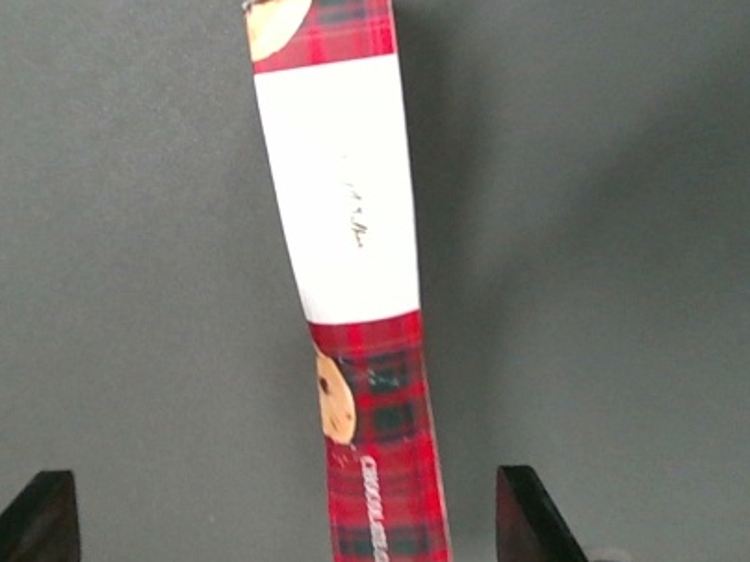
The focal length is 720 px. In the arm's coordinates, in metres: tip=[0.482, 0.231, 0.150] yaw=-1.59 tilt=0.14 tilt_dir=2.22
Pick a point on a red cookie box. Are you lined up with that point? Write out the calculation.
Red cookie box: pixel (353, 342)
Where the gripper would land: (318, 350)
Gap right in the image ≈ 0.011 m
Gap up in the image ≈ 0.004 m
Image right, in the arm's axes = (cos(yaw), sin(yaw)) = (cos(-1.59), sin(-1.59)) = (-0.019, -1.000)
Image up, in the arm's axes = (-sin(yaw), cos(yaw)) = (1.000, -0.019)
Move = gap right · image right + gap up · image up = 0.011 · (-0.019, -1.000) + 0.004 · (1.000, -0.019) = (0.004, -0.011) m
Target = tip + move = (0.482, 0.231) + (0.004, -0.011) = (0.486, 0.220) m
Length of the move = √(0.004² + (-0.011)²) = 0.012 m
Lined up (within 0.02 m)? 0.012 < 0.02, so yes
